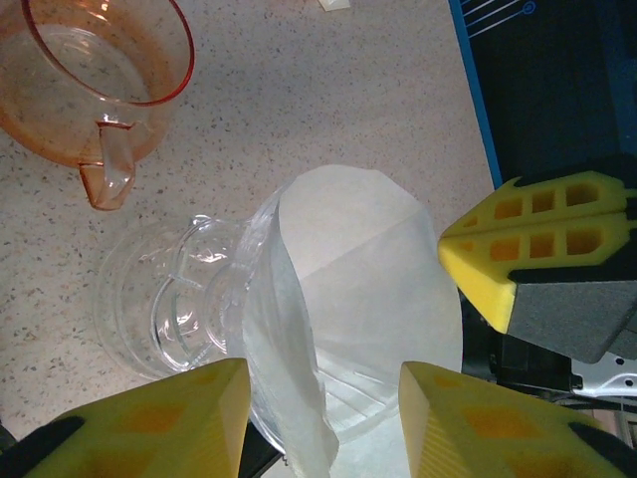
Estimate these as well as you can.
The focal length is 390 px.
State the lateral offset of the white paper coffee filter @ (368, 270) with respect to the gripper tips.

0.019m to the right.

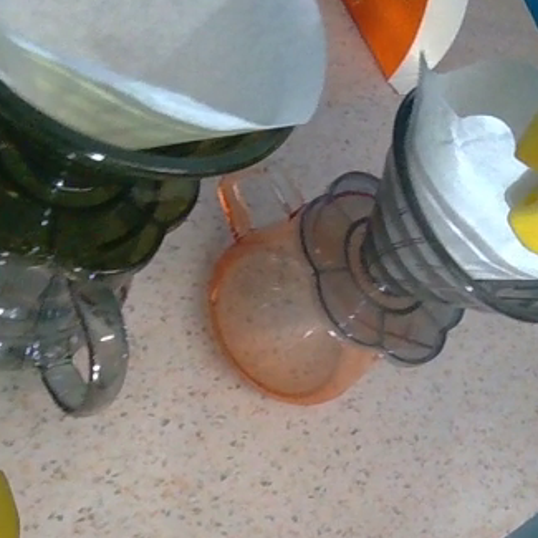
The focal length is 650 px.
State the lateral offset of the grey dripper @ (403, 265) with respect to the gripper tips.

0.028m to the right.

